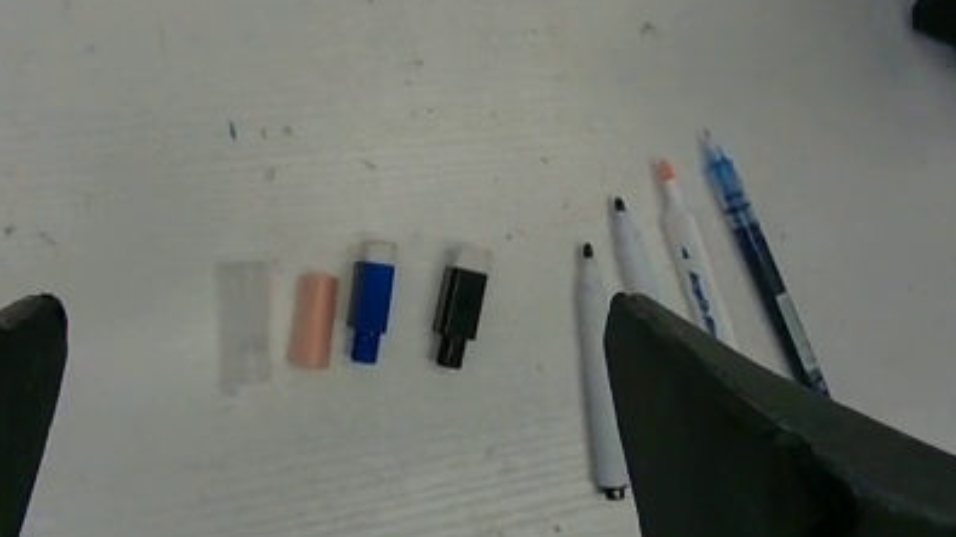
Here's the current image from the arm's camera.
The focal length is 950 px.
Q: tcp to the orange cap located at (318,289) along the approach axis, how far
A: The orange cap located at (318,289): 0.094m.
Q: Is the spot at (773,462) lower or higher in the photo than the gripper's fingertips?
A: In the photo, the spot at (773,462) appears lower than the gripper's fingertips.
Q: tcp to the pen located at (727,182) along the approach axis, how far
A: The pen located at (727,182): 0.142m.
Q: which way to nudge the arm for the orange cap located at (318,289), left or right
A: Should be left.
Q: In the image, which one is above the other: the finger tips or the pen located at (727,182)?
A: In the image, the pen located at (727,182) is above the finger tips.
